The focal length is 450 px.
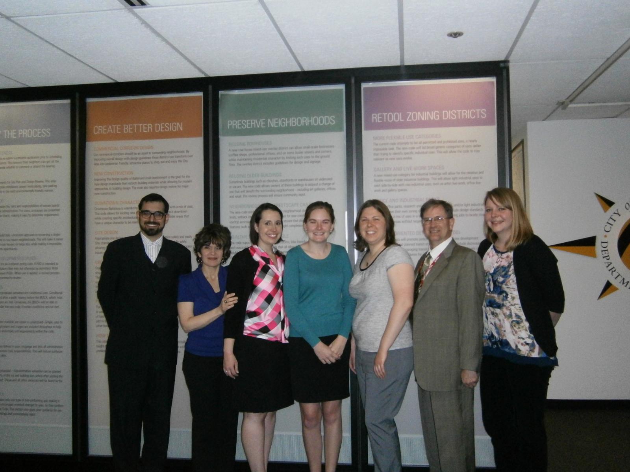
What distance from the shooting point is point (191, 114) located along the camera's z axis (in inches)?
136

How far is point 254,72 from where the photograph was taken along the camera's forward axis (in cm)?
334

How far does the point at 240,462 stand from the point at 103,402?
1.13m

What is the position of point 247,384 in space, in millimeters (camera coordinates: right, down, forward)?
(-362, 798, 2434)

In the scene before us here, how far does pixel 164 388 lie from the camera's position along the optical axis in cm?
268

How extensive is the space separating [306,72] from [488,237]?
178 centimetres

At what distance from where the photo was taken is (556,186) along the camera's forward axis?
4.59 metres

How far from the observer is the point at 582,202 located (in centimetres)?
455

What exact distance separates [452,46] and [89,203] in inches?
112

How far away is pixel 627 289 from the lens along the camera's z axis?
4.46 metres

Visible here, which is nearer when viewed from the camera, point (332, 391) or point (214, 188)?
point (332, 391)

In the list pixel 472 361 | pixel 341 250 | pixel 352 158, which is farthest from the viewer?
pixel 352 158

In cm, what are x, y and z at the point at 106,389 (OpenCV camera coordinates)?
(-156, 115, 340)

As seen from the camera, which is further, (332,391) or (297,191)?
(297,191)

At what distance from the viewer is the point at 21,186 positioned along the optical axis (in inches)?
141

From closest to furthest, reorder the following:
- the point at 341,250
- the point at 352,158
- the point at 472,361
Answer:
1. the point at 472,361
2. the point at 341,250
3. the point at 352,158

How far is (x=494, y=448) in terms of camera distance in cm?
249

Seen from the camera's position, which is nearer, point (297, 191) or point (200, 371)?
point (200, 371)

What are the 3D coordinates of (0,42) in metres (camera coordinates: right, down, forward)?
(-1.92, -1.18, 2.77)

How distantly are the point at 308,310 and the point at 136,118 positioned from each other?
2.16m

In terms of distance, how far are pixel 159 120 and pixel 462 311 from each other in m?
2.61

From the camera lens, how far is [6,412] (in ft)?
11.5

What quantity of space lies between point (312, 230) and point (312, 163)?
975mm
